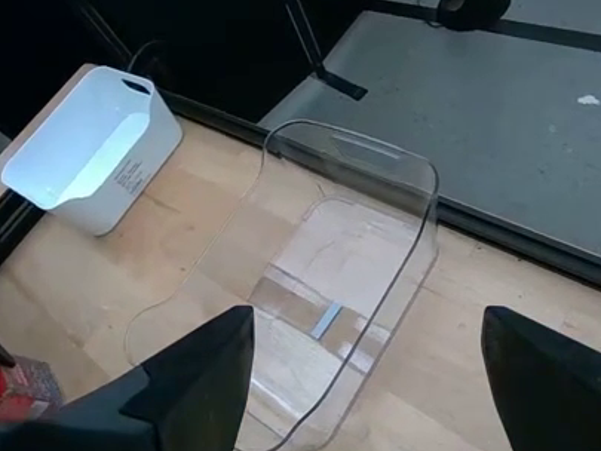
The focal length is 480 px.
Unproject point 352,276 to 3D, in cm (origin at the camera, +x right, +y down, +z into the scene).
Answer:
(5.1, 5.0, 46.1)

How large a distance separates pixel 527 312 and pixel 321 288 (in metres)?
0.187

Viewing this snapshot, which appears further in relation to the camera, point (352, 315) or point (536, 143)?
point (536, 143)

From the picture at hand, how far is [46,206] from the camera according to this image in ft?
1.842

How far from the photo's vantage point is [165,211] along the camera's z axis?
59.4cm

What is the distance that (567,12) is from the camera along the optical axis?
63.10 inches

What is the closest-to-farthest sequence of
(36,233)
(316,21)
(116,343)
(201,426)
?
(201,426) < (116,343) < (36,233) < (316,21)

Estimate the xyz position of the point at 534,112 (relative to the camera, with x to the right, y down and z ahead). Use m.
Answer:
(0.728, -0.352, 1.458)

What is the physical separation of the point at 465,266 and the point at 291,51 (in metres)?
1.493

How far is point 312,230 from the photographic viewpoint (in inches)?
19.84

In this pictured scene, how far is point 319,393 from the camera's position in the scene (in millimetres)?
417

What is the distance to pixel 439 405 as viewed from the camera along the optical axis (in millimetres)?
377

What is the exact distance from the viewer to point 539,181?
1339 millimetres

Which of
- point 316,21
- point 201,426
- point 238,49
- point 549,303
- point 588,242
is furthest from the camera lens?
point 316,21

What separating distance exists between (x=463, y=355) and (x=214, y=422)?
1.170 ft

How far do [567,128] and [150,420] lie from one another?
159.0 cm

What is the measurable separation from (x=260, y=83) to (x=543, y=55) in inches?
37.69

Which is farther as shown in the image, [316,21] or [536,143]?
[316,21]

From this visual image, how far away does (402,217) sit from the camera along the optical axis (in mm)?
470

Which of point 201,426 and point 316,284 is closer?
point 201,426

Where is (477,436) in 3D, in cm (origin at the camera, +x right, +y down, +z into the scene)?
(13.6, 16.3, 35.6)

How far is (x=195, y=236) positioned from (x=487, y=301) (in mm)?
325

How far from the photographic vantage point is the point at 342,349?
430 millimetres
